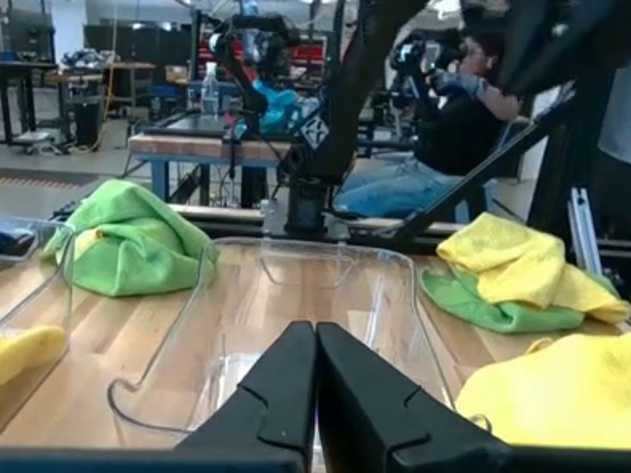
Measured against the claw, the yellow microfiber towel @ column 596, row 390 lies right.
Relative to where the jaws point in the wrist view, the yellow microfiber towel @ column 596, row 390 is 123 mm down.
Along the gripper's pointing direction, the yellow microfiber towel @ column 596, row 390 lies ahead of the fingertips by 166 mm.
